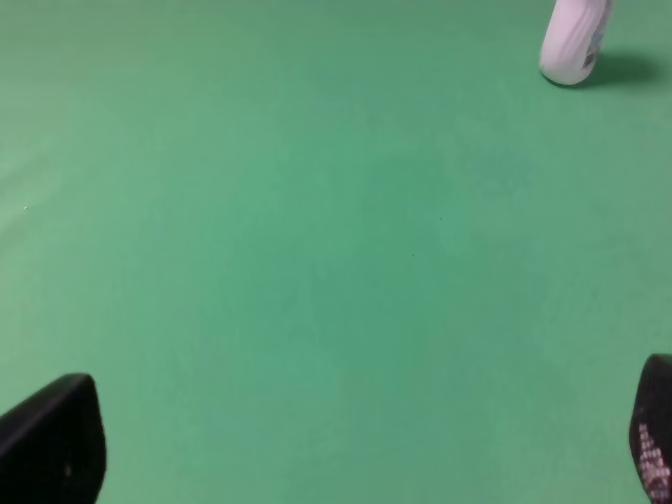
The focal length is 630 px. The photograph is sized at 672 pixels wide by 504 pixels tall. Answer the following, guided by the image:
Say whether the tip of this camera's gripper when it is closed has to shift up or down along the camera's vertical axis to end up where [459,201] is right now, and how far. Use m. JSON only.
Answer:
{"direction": "up", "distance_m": 0.067}

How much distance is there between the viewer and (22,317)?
0.385m

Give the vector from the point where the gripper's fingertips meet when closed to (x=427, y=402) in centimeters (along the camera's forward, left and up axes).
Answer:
(22.8, -4.4, -5.1)

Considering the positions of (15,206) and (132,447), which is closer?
(132,447)

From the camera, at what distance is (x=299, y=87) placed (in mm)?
482

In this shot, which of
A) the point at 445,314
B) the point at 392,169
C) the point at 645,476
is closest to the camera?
the point at 645,476

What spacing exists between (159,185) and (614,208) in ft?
0.994

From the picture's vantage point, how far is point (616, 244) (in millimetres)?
403

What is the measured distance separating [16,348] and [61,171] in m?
0.131

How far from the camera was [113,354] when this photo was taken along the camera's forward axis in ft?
1.217

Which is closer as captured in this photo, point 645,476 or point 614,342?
point 645,476

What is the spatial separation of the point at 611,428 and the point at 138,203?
0.376 m

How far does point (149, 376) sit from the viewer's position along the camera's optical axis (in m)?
0.360

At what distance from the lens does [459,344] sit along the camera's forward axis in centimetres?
36.9

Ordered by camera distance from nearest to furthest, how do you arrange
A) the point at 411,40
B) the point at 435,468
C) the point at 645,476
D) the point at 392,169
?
the point at 645,476, the point at 435,468, the point at 392,169, the point at 411,40

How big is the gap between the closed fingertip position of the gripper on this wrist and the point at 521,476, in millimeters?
240

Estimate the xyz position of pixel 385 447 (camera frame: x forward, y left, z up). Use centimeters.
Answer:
(33.9, -2.3, -10.2)

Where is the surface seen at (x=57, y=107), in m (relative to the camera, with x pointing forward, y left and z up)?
(0.475, 0.210, 0.110)

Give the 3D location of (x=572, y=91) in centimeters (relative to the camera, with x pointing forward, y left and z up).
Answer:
(47.2, -16.9, 12.1)

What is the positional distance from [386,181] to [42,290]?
0.753 ft

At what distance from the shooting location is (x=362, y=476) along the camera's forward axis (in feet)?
1.089

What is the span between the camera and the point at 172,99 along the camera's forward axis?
1.568 ft

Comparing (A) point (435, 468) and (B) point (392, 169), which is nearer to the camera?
(A) point (435, 468)

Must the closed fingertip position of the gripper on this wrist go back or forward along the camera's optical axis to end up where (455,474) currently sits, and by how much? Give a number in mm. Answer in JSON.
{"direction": "forward", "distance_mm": 208}

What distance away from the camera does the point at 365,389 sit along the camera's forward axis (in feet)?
1.168

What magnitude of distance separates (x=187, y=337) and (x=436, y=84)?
261 mm

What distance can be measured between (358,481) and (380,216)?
16.8cm
